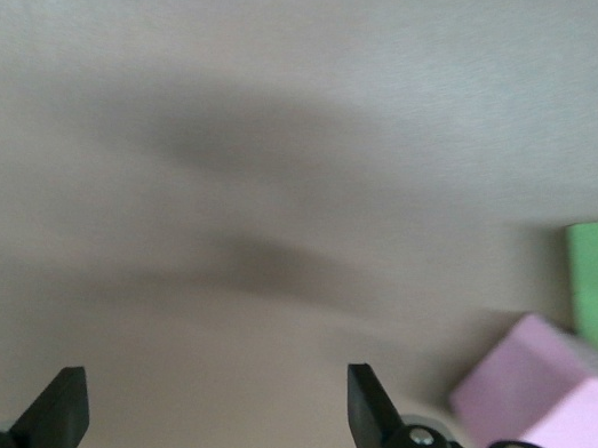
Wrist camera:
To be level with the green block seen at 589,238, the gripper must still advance 43 millimetres.
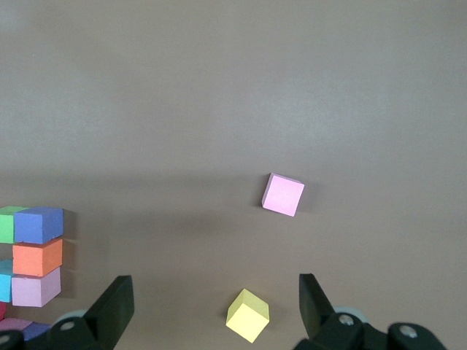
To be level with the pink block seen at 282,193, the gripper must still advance 346 millimetres.
